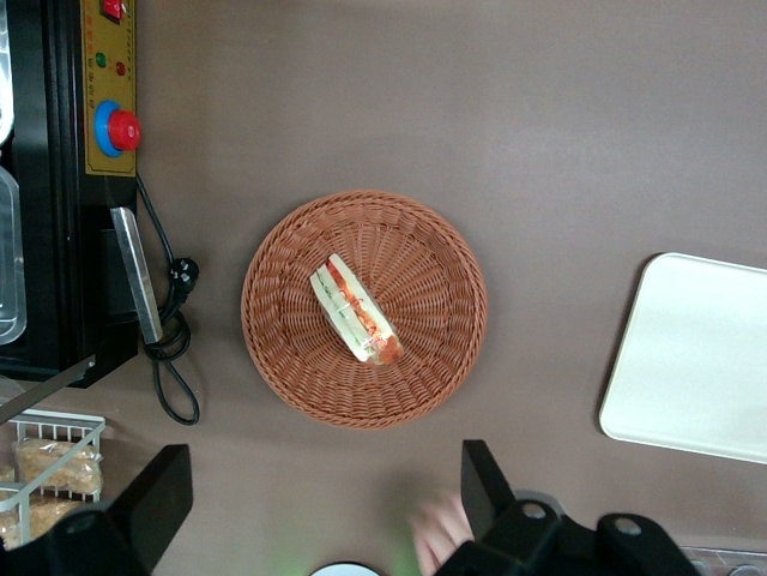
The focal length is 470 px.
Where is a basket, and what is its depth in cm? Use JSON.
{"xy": [288, 359], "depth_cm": 59.6}
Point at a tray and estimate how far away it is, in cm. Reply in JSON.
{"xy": [696, 359], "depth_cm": 62.6}
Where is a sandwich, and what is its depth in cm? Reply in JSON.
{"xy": [354, 313], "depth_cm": 51.6}
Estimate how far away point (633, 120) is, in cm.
56.2
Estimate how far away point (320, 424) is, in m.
0.643
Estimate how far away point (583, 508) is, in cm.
67.4
